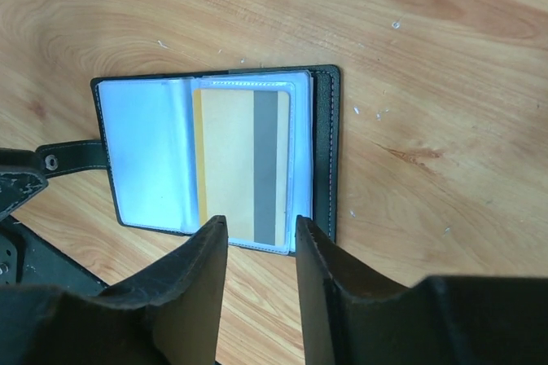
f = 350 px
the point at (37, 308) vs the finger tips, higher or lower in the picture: Lower.
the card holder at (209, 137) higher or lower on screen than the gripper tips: Higher.
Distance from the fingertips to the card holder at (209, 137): 0.068 m.
